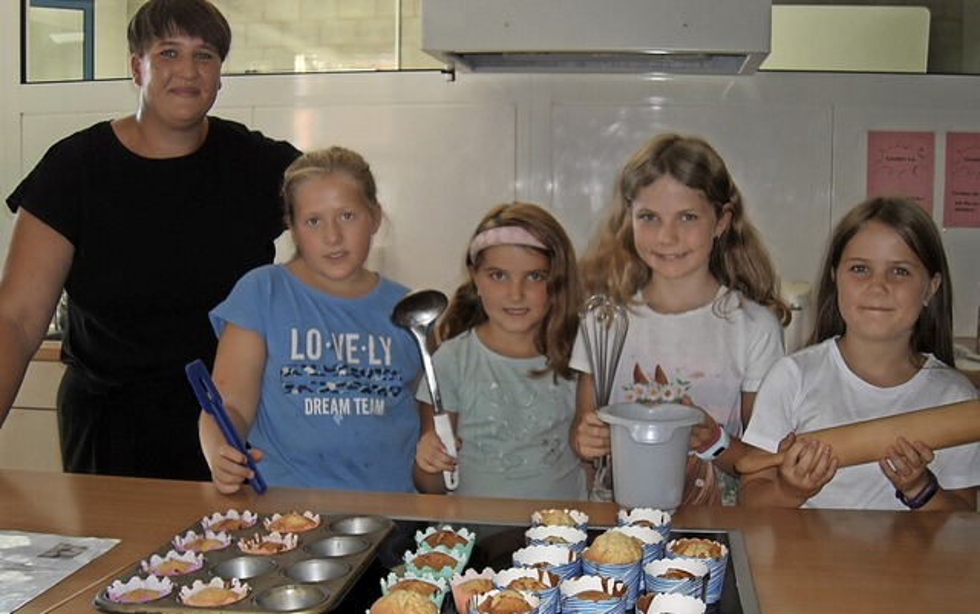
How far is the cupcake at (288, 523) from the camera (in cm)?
105.0
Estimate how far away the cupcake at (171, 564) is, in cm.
93.3
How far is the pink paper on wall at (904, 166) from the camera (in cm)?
273.0
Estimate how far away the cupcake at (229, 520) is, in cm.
105.4
